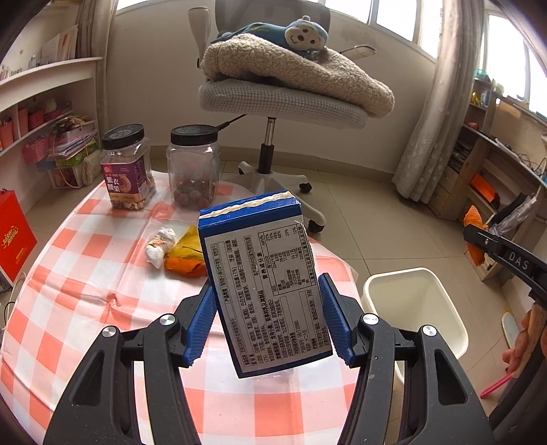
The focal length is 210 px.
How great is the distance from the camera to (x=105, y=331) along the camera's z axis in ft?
0.191

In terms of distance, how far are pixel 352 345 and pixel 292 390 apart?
7.61 inches

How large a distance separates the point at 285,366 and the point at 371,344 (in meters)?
0.058

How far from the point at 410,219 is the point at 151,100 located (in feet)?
5.526

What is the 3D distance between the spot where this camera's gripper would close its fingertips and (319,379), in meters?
0.179

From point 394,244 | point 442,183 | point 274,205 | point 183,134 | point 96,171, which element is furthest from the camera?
point 442,183

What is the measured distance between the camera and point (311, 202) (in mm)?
1009

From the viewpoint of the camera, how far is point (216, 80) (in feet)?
1.369

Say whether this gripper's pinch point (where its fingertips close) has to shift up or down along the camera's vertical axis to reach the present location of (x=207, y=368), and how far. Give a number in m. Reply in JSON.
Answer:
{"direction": "down", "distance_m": 0.131}

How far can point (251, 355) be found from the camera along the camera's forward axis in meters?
0.097

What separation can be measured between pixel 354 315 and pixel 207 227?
3.22 inches

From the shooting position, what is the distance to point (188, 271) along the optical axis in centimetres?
28.5

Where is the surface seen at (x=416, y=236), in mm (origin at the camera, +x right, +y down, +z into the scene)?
(796, 52, 942)

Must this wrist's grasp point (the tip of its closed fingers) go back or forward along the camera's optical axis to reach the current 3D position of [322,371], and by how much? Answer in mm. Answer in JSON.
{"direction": "forward", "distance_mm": 81}

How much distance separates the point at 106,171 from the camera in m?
0.316

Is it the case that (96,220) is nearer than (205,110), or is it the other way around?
(96,220)

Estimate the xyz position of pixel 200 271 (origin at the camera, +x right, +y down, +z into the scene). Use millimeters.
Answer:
(-99, 64, 288)

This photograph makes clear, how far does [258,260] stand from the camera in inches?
4.09

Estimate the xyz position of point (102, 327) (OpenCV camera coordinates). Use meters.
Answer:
(-0.228, 0.138, 0.196)

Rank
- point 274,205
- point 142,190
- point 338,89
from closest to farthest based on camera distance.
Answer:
point 274,205 → point 142,190 → point 338,89

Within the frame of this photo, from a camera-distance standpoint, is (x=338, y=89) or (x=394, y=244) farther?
(x=394, y=244)

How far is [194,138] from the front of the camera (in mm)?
330

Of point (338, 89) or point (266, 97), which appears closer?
point (266, 97)

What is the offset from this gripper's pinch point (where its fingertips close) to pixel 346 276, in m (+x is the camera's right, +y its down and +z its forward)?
(0.133, 0.052, 0.210)

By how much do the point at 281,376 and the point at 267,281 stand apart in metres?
0.182

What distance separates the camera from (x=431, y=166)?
39.39 inches

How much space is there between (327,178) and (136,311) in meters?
1.247
